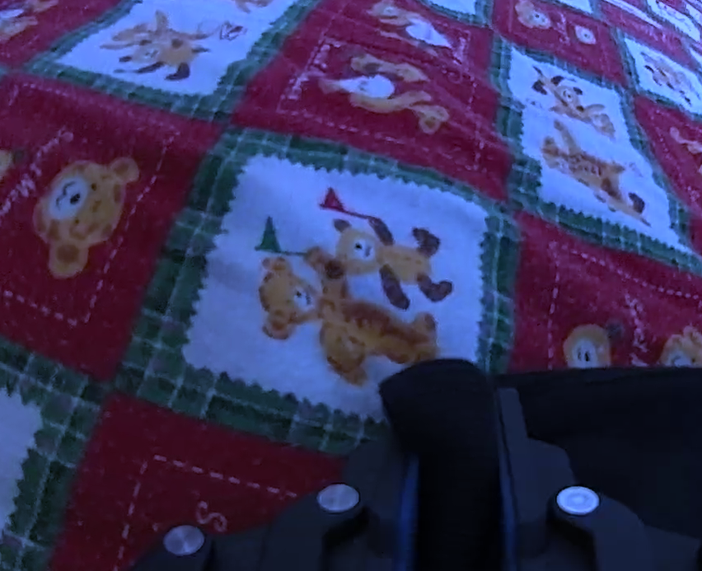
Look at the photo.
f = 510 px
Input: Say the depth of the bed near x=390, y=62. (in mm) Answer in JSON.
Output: {"answer_mm": 201}
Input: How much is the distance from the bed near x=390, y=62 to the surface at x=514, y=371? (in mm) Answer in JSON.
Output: {"answer_mm": 146}
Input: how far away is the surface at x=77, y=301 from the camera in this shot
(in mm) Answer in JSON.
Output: {"answer_mm": 109}
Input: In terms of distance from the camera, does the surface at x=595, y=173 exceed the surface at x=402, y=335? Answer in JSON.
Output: {"answer": true}
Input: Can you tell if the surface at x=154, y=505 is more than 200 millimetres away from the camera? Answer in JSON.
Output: {"answer": false}
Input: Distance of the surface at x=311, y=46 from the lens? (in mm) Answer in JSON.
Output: {"answer_mm": 197}
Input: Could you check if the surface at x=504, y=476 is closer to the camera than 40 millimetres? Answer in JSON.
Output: {"answer": false}
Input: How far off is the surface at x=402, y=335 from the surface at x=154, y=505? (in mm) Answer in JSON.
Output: {"answer_mm": 68}
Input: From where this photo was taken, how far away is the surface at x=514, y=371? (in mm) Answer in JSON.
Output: {"answer_mm": 118}
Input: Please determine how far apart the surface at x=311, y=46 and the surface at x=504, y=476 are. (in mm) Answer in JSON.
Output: {"answer_mm": 183}
